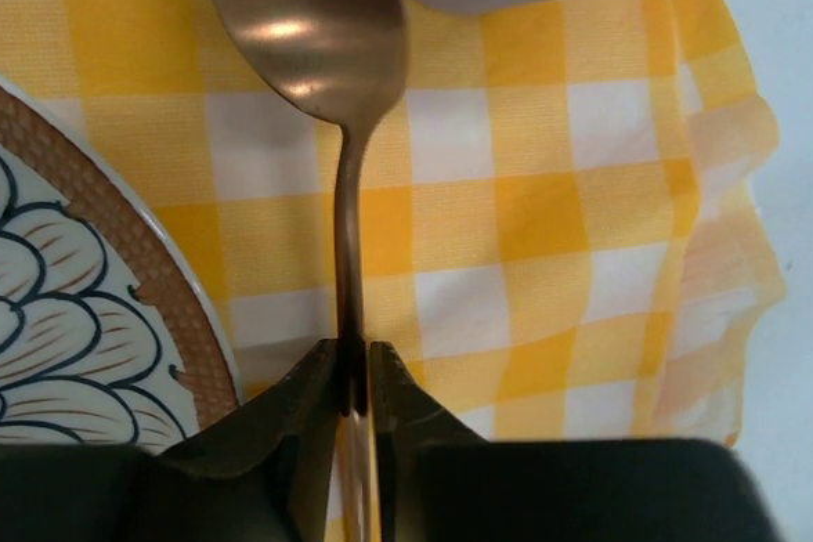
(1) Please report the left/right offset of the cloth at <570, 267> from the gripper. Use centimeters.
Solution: About 6.1 cm to the right.
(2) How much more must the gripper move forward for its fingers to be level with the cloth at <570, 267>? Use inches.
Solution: Approx. 0.8 in.
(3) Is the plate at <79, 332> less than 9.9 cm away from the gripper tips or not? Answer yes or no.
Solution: Yes.
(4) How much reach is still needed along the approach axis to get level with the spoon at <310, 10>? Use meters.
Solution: About 0.033 m, forward only.
